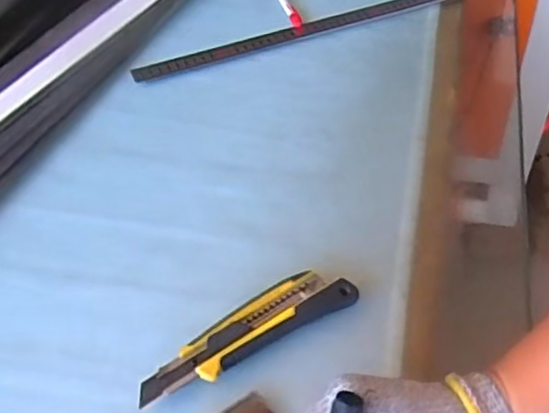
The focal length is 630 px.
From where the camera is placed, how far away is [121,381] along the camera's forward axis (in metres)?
0.473

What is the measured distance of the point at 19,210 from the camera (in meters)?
0.590

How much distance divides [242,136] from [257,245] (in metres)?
0.145

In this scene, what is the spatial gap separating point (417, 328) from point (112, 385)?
0.231 metres

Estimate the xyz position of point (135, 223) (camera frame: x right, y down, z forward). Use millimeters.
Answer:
(-122, 14, 571)

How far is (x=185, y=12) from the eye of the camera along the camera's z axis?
0.752 meters

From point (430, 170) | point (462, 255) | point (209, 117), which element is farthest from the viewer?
point (462, 255)

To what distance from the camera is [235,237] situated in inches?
21.76

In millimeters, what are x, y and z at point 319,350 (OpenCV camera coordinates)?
(34, 106, 469)

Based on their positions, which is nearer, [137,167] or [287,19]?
[137,167]

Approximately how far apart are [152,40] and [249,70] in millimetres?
119

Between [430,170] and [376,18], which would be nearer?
[430,170]

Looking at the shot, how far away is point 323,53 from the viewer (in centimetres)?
71.4

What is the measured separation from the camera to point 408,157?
594 millimetres

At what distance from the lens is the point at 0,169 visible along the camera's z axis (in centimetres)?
61.1

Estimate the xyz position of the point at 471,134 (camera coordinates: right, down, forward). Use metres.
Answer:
(0.428, -0.156, 1.322)

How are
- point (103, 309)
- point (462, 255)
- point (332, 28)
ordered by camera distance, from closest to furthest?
point (103, 309), point (332, 28), point (462, 255)

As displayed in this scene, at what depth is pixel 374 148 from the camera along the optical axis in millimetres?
610

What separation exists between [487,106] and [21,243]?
3.289 feet

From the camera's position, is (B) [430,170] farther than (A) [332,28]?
No

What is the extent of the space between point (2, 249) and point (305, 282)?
267mm

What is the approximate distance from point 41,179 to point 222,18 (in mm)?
293

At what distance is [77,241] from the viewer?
566 millimetres
